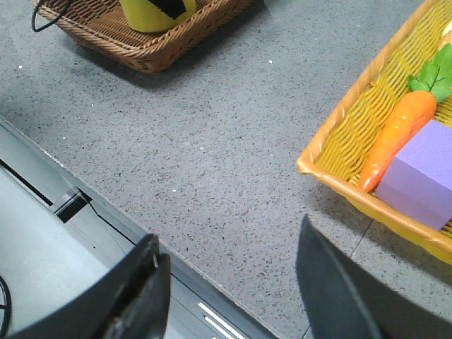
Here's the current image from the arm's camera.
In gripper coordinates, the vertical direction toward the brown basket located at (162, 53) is up.
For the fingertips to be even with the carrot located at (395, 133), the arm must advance 9.2 in.
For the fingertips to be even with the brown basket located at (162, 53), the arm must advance 13.9 in.
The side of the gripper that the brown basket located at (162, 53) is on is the left.
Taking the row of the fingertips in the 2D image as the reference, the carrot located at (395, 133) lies above it.
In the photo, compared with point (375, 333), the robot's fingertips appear higher.
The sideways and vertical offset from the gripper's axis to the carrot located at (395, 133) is 6.4 in right and 1.0 in down.
